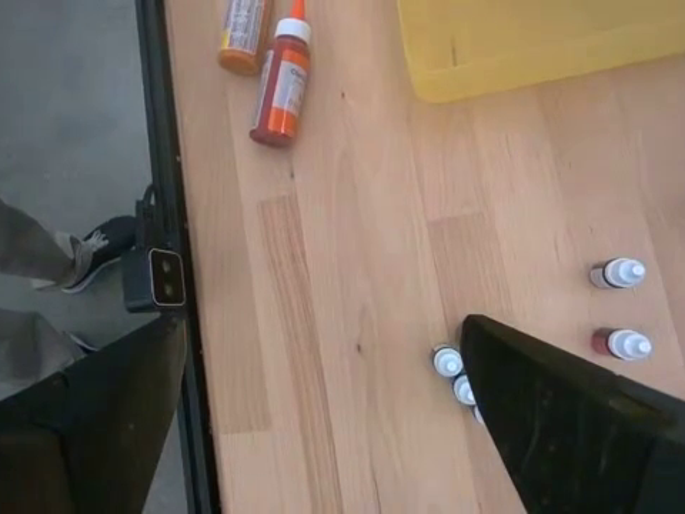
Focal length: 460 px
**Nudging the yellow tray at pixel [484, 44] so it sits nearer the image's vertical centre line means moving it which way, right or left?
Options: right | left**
left

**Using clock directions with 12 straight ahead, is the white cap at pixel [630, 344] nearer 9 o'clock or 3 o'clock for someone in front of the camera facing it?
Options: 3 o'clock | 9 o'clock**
9 o'clock

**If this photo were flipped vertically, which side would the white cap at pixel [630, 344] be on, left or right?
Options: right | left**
right

